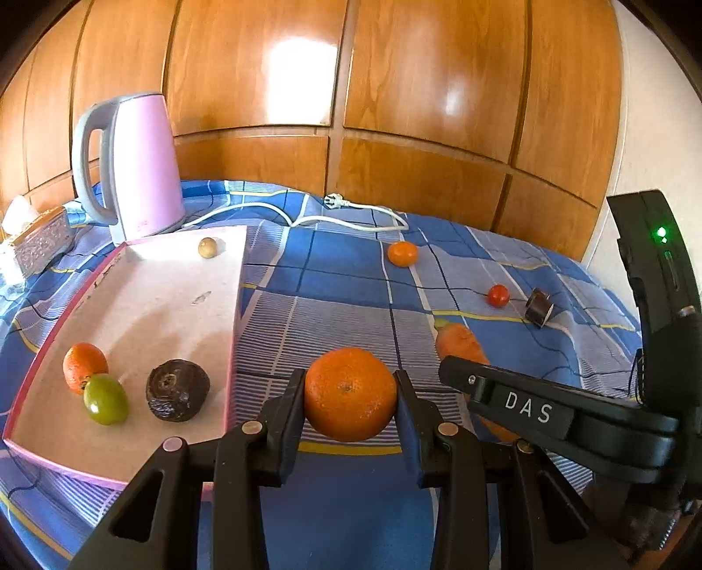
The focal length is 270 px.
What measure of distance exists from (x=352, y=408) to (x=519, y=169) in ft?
2.100

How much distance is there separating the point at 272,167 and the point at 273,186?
0.041 metres

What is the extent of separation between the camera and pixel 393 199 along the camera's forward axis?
52.6cm

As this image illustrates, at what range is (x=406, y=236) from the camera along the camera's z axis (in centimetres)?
42.3

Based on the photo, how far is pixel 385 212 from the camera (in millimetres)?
478

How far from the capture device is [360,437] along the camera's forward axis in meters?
0.096

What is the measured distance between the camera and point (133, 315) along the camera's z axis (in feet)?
0.657

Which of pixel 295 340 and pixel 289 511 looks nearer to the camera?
pixel 289 511

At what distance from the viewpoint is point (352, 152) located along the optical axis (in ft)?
1.536

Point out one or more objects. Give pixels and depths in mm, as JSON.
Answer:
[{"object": "orange", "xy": [350, 393], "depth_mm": 98}, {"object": "pink tray", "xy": [235, 307], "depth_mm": 184}, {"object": "pink electric kettle", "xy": [141, 171], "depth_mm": 264}]

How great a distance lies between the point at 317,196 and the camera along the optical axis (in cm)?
51.9

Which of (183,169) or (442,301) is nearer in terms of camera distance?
(442,301)

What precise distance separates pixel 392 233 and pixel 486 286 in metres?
0.170

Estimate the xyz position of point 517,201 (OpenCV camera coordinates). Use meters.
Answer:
(0.400, -0.246, 0.514)

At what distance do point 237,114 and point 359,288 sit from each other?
0.442 meters

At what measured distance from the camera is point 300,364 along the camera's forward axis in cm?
19.3

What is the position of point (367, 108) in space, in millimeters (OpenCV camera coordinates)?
(35, -375, 411)
